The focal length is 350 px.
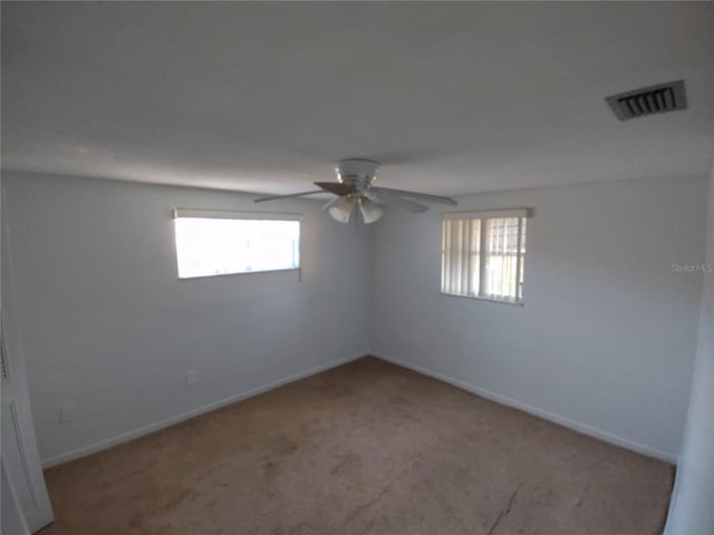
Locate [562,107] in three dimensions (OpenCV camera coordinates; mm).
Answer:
(716, -557, 1205)

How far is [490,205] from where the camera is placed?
3494 millimetres

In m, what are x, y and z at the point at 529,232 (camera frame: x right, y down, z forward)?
(1.62, -0.33, 3.26)

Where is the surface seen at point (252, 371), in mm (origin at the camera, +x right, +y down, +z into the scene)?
(-1121, 1121, 3721)

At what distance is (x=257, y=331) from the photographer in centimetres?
373

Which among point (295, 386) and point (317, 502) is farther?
point (295, 386)

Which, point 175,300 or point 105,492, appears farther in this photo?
point 175,300

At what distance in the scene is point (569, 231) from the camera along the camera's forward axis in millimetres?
3018

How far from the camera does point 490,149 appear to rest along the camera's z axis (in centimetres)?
179

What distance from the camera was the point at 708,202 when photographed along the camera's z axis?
223cm

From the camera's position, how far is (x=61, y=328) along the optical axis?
2584mm

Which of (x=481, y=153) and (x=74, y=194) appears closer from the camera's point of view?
(x=481, y=153)

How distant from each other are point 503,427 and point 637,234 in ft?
6.36

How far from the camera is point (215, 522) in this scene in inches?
82.2

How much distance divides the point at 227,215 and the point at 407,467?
2709 mm

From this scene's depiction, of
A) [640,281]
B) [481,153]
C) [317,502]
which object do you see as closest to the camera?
[481,153]

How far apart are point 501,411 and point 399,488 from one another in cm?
152

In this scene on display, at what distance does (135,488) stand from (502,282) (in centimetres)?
351

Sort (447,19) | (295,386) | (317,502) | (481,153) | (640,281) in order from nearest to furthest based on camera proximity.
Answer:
(447,19)
(481,153)
(317,502)
(640,281)
(295,386)

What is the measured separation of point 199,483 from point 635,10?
10.3 ft

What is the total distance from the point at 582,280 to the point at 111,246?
3907 millimetres

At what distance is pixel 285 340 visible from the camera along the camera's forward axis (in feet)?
13.1

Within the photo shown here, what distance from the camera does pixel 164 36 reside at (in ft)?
2.54
